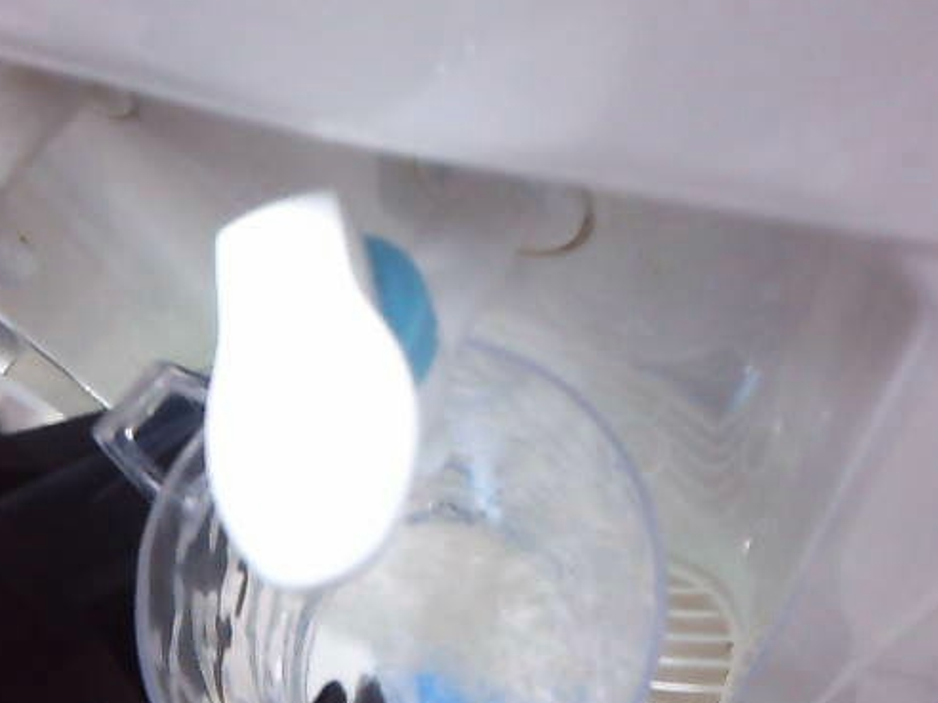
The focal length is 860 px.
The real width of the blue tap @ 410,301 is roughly 2.0 centimetres.
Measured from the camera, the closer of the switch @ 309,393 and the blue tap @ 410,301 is the switch.
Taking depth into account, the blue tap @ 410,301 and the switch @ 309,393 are 3.5 centimetres apart.
